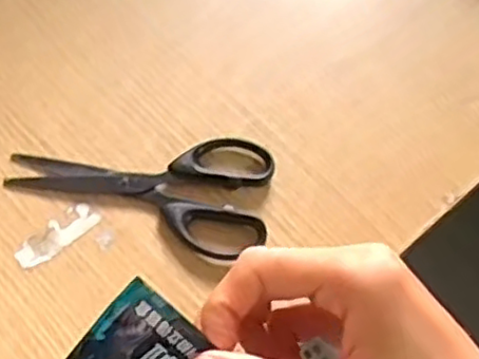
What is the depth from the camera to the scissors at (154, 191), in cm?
41.4
